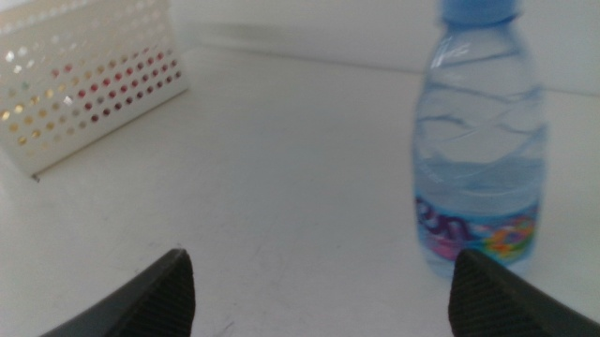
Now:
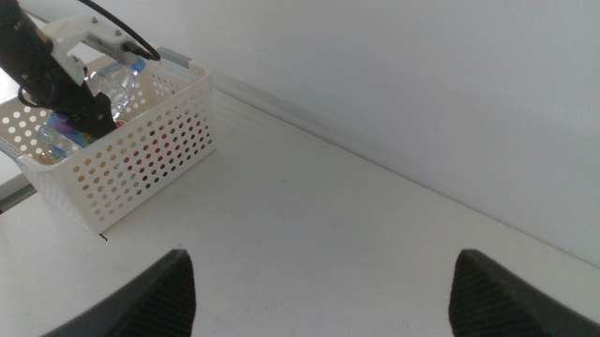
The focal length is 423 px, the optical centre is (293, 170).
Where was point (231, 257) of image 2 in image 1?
[187, 180]
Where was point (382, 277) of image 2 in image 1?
[405, 175]
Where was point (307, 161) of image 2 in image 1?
[301, 83]
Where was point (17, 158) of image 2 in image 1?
out of view
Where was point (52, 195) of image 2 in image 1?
out of view
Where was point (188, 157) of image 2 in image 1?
[148, 92]
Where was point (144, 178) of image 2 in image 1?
[86, 105]
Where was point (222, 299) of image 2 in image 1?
[166, 223]
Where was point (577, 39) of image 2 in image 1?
out of view
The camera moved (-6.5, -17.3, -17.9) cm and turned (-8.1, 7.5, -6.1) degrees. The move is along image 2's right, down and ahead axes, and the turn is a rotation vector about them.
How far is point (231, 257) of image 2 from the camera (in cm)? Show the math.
In image 1: (187, 180)
Lens distortion: small
Without the rotation = (187, 180) rotated by (8.1, -7.5, 6.1) degrees = (127, 104)
Parallax in y = 104 - 257 = -153 px
Pixels from centre = 104 - 170 = -66 px
Depth = (focal length * move down - pixels from centre * move ahead) / parallax = (423 * (-17.3) - (-66) * (-17.9)) / (-153) = (-7317.9 - 1181.4) / (-153) = -8499.3 / (-153) = 55.6 cm
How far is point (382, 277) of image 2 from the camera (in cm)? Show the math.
In image 1: (405, 175)
Lens distortion: small
Without the rotation = (405, 175) rotated by (8.1, -7.5, 6.1) degrees = (350, 124)
Parallax in y = 124 - 277 = -153 px
Pixels from centre = 124 - 170 = -46 px
Depth = (focal length * move down - pixels from centre * move ahead) / parallax = (423 * (-17.3) - (-46) * (-17.9)) / (-153) = (-7317.9 - 823.4) / (-153) = -8141.3 / (-153) = 53.2 cm
